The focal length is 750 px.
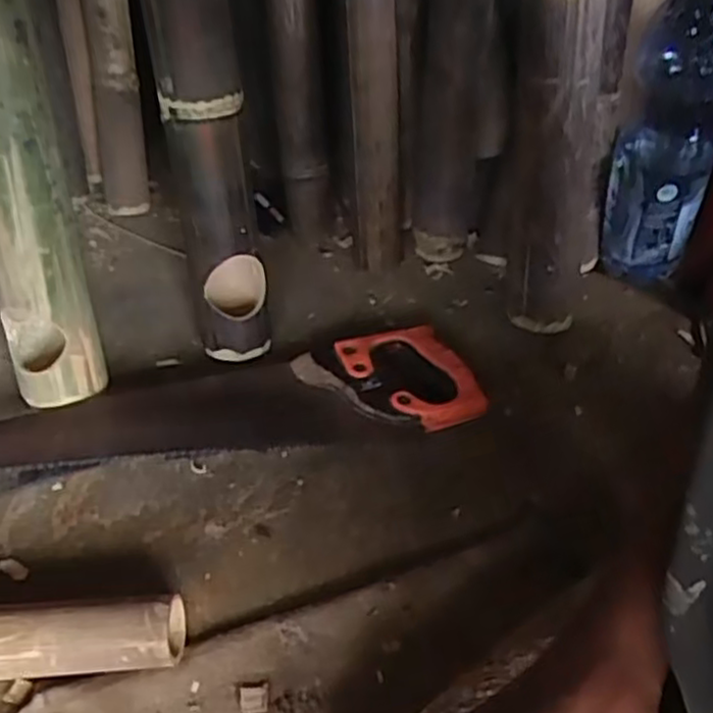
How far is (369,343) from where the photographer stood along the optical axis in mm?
691

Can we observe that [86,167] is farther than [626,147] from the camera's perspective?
Yes

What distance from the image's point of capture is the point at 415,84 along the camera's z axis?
2.392 ft

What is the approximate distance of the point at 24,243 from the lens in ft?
1.877

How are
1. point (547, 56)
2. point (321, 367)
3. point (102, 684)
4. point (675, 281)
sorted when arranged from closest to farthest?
point (102, 684) < point (547, 56) < point (321, 367) < point (675, 281)

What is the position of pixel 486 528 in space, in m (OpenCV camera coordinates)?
(0.104, 0.138, 0.604)

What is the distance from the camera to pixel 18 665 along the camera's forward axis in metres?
0.508

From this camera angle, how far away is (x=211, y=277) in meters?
0.661

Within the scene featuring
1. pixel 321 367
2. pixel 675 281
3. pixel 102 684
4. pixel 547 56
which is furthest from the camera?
pixel 675 281

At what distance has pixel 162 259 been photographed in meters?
0.812

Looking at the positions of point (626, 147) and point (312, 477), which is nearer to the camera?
point (312, 477)

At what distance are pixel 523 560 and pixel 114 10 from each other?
639mm

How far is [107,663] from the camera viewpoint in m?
0.516

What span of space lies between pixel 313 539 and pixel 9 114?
391 millimetres

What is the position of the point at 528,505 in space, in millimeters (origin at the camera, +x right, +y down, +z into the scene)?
(142, 122, 618)

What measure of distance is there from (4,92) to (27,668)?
397 millimetres

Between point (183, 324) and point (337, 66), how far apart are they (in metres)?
0.322

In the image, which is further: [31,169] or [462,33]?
[462,33]

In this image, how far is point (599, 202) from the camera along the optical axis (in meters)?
0.741

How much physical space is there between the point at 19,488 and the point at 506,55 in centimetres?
60.8

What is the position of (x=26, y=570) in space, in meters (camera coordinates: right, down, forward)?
(-0.254, 0.164, 0.583)

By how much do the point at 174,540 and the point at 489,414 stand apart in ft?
0.946

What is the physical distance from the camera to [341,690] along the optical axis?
1.730 ft
